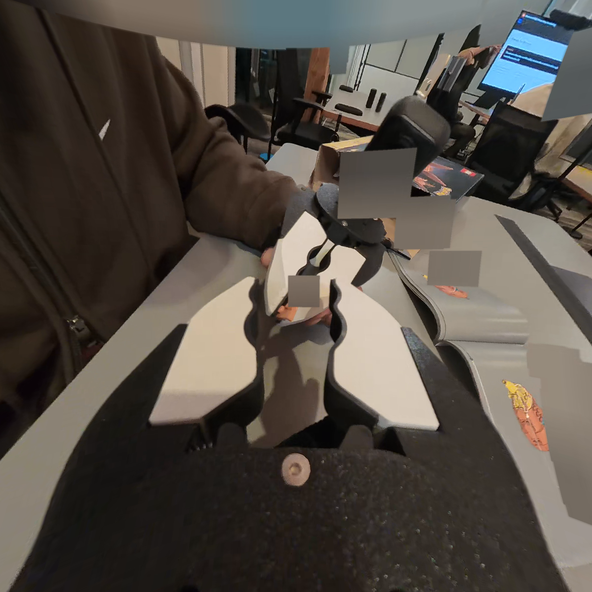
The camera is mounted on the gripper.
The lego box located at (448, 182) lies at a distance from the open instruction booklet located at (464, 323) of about thirty-two centimetres.
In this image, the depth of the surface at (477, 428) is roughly six centimetres.
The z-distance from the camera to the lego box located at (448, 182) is forty-seven centimetres.
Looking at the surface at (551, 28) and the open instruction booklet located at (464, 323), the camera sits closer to the open instruction booklet located at (464, 323).
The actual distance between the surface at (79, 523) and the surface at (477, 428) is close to nine centimetres.
